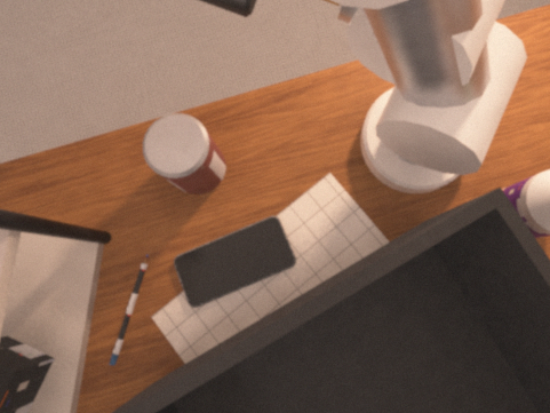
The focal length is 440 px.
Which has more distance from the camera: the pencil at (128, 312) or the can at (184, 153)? the pencil
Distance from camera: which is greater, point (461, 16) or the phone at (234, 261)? the phone at (234, 261)
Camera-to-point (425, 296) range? 54.3 cm
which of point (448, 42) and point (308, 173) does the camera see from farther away point (308, 173)
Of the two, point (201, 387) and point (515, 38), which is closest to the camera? point (515, 38)
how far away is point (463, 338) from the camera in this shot 53.2 cm
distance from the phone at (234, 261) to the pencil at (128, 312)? 14.8 cm
